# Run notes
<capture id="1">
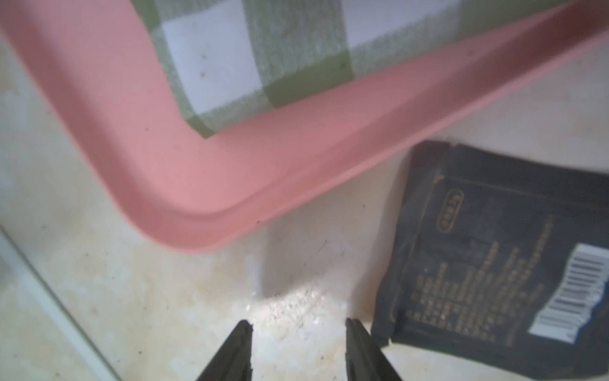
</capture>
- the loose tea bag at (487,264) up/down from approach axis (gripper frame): 3.6 cm up
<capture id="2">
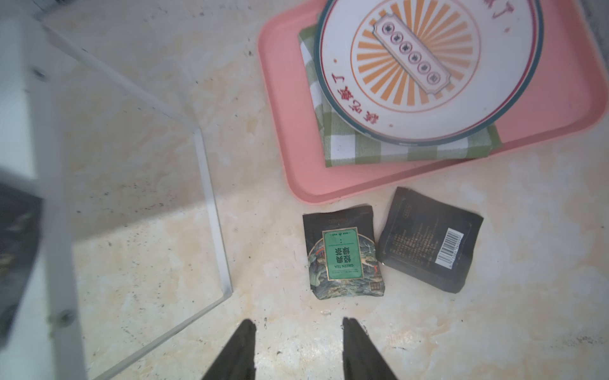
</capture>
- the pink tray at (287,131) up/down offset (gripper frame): 4.6 cm up
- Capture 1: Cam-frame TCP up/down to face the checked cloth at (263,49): up
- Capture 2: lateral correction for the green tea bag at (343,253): right
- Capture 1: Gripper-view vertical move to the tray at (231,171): up
